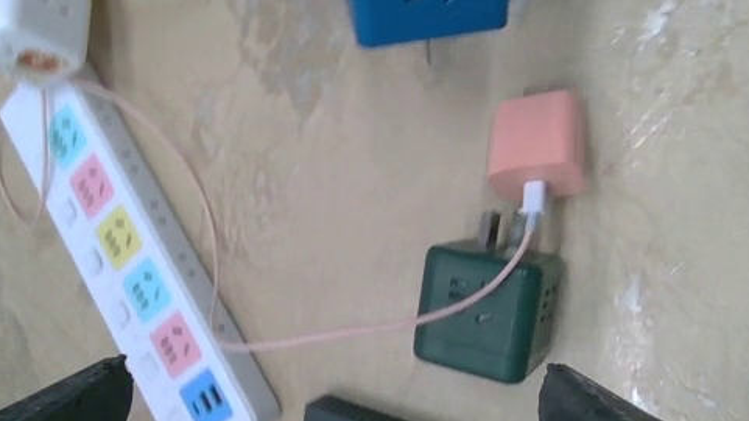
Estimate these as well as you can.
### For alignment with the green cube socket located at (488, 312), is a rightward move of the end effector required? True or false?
True.

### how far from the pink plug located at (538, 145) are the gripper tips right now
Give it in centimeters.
19.8cm.

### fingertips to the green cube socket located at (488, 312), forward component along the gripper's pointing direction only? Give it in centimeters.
10.8cm.

